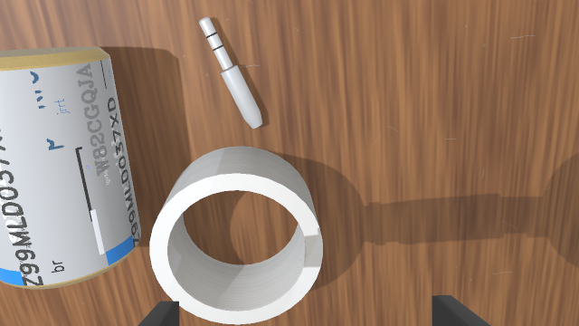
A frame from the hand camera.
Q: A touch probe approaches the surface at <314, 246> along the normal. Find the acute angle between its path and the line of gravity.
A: 0°
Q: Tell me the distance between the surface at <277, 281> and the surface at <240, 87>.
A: 119 mm
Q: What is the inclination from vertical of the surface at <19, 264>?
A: 81°
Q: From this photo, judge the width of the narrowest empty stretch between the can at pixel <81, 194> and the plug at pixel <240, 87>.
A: 50 mm
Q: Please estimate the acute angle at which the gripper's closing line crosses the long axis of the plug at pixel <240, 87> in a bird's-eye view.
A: 65°
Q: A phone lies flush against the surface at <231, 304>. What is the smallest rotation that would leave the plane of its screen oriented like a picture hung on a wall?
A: 0°
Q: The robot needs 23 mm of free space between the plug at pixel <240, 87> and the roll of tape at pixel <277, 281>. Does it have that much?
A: No
